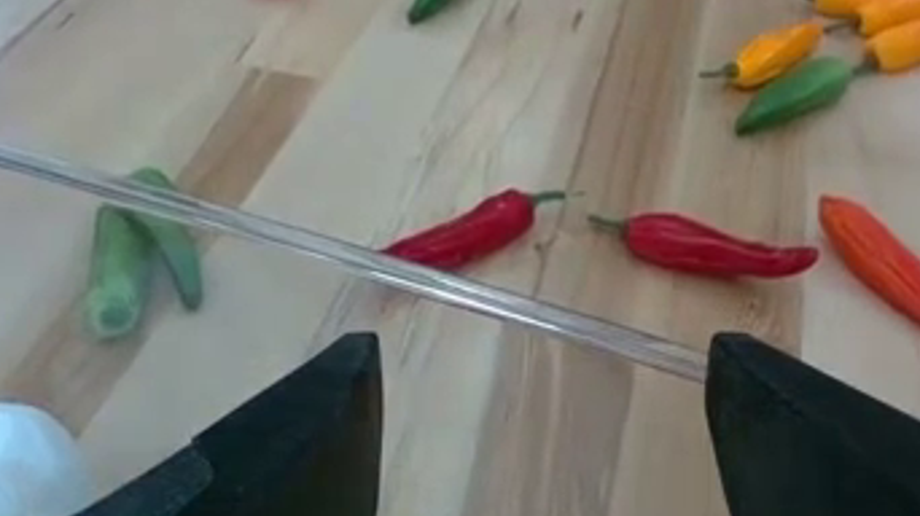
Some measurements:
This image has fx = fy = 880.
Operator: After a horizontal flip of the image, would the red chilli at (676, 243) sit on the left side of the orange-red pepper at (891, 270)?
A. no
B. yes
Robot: A
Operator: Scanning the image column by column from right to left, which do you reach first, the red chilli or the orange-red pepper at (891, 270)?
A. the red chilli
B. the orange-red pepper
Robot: B
